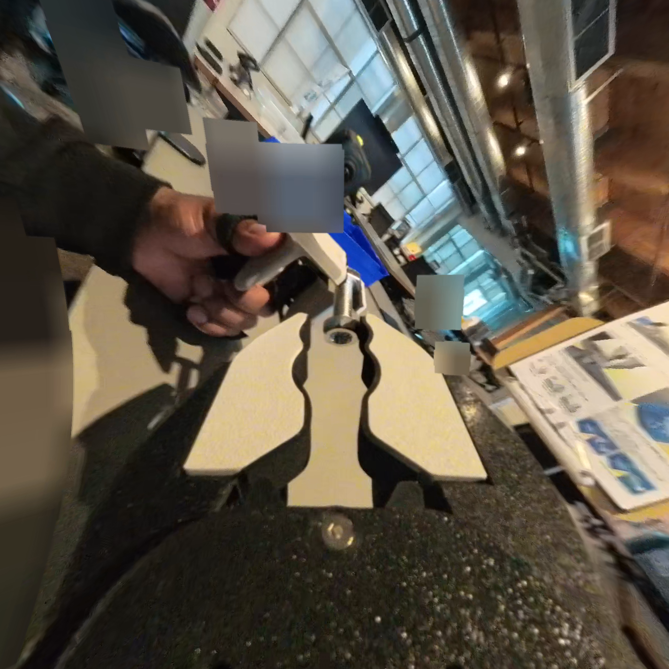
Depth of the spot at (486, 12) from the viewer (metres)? About 3.3 m.
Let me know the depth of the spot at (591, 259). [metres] I'd say 4.0 m.
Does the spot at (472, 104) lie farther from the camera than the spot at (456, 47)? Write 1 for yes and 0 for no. 1
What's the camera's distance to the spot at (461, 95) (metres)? About 4.3 m from the camera.
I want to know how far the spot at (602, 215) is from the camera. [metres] That's 4.0 m.
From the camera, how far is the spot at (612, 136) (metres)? That's 3.2 m.
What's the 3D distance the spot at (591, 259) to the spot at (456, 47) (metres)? About 3.4 m apart.
